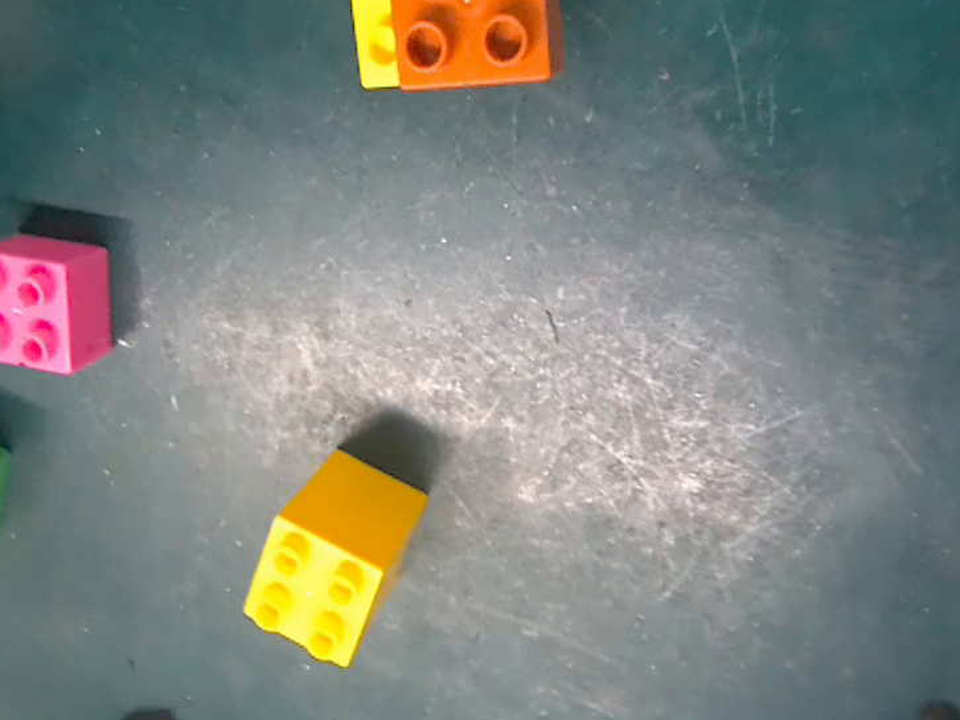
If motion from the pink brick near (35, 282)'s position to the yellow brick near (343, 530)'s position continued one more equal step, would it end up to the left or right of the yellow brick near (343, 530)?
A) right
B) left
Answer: A
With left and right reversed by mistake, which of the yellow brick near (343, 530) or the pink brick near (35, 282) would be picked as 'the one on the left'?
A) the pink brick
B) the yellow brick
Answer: B
